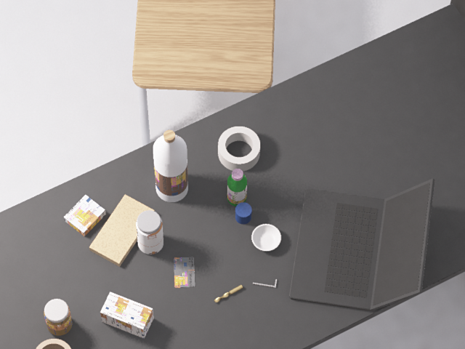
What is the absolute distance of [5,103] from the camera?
589.5 cm

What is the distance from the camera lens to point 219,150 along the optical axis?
473.9cm

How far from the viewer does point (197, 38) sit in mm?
5481

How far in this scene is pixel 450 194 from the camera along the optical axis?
473.9 cm

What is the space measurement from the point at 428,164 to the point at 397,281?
41.7cm

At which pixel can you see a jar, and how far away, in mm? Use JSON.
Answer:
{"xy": [150, 232], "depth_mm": 4526}

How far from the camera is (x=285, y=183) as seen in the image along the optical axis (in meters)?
4.75

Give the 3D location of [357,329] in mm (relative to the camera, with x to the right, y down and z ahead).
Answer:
(400, 493, 5545)

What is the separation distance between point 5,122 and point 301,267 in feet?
5.30

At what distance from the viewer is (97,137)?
5841 millimetres

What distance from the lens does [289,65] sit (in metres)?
5.97

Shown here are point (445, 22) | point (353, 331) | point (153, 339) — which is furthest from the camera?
point (353, 331)

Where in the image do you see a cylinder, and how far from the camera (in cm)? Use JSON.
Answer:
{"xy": [243, 213], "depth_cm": 465.8}

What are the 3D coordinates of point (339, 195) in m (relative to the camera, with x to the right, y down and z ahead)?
(0.291, 0.058, 4.721)

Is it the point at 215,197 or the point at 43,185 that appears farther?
the point at 43,185

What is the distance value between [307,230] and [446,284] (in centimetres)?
107.9

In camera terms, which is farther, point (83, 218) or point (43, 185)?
point (43, 185)

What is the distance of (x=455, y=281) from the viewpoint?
18.439ft

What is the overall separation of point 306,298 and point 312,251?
135 mm
